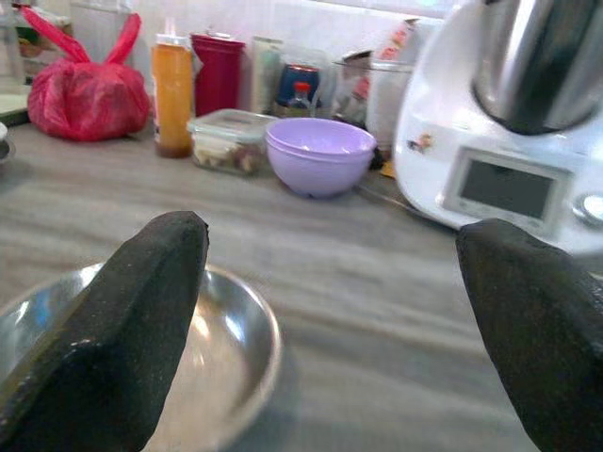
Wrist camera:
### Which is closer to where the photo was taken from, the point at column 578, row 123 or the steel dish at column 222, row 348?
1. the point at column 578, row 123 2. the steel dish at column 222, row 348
2

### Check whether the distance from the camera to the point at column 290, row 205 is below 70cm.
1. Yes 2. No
1

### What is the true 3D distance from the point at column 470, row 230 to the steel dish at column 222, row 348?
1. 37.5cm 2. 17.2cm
2

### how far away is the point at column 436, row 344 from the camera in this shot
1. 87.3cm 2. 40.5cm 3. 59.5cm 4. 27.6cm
4

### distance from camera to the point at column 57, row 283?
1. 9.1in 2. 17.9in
1

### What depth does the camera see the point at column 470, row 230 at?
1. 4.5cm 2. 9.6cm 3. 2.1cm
2

